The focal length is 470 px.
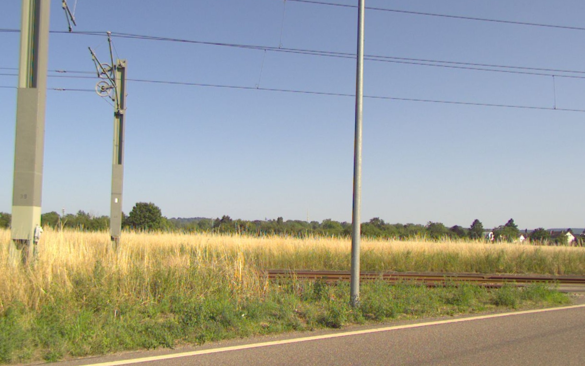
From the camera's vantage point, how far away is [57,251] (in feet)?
22.9

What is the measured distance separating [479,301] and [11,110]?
29.3 feet

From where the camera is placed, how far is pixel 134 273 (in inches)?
280

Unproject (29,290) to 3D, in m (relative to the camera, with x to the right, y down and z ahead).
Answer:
(-3.74, 1.46, 6.27)

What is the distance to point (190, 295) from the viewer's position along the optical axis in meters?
7.27

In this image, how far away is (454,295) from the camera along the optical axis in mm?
9155

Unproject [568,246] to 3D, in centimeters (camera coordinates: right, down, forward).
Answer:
(1082, 245, 1982)

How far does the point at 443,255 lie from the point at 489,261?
5.92ft

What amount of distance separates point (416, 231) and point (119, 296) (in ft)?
49.3

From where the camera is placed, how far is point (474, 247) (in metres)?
19.5

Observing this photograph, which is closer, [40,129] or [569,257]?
[40,129]

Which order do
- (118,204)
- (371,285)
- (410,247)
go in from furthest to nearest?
(410,247)
(118,204)
(371,285)

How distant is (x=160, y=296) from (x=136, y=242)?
33.7ft

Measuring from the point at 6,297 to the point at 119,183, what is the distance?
11205mm

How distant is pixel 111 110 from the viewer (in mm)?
16775

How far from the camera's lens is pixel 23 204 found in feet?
24.7

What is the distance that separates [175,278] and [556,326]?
229 inches

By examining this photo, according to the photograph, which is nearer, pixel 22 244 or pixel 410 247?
pixel 22 244

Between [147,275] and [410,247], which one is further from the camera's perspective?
[410,247]

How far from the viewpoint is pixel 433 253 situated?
18.4 metres

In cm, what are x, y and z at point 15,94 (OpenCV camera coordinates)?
(-473, -147, 773)

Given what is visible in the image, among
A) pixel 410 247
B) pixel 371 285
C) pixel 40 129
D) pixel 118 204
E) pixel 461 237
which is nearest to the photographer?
pixel 40 129

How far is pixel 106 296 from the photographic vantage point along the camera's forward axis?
6.63 meters
